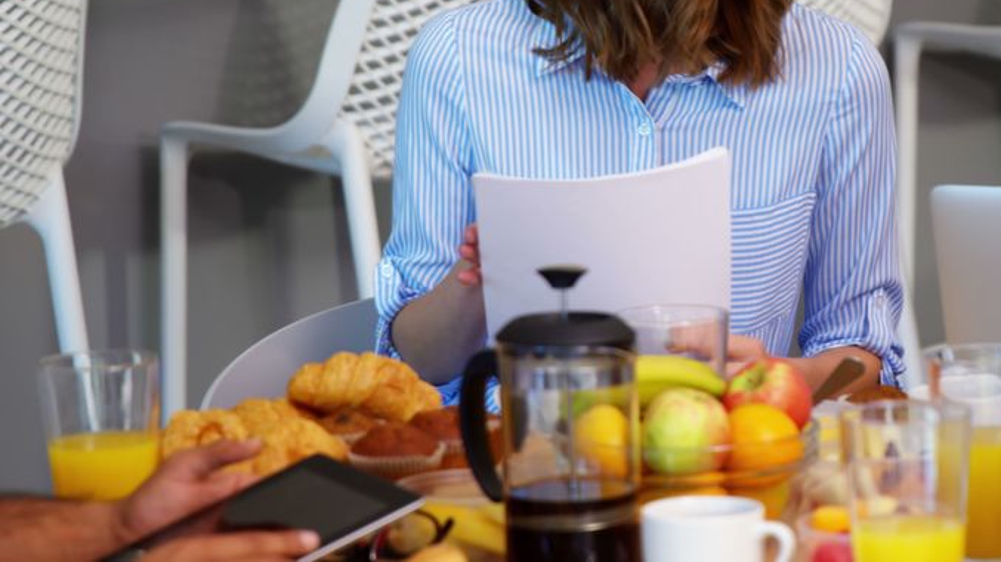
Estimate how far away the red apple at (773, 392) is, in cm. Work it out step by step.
Endpoints: (728, 382), (812, 405)
Physical size ≈ 6.4 cm
Size in pixels = √((812 − 728)² + (405 − 382)²) = 87 px
Focal length ≈ 3310 px
Distance from the camera = focal length × physical size / size in pixels = 3310 × 6.4 / 87 = 243.5 cm
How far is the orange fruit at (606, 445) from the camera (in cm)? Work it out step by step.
Endpoints: (603, 404), (603, 476)
Physical size ≈ 4.9 cm
Size in pixels = 476 − 404 = 72 px
Distance from the camera = focal length × physical size / size in pixels = 3310 × 4.9 / 72 = 225.3 cm
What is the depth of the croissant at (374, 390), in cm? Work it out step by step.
Endpoints: (286, 389), (442, 400)
Physical size ≈ 12.4 cm
Size in pixels = √((442 − 286)² + (400 − 389)²) = 156 px
Distance from the camera = focal length × physical size / size in pixels = 3310 × 12.4 / 156 = 263.1 cm
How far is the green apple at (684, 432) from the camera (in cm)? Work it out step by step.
Endpoints: (683, 387), (683, 476)
Physical size ≈ 6.2 cm
Size in pixels = 476 − 387 = 89 px
Distance from the camera = focal length × physical size / size in pixels = 3310 × 6.2 / 89 = 230.6 cm
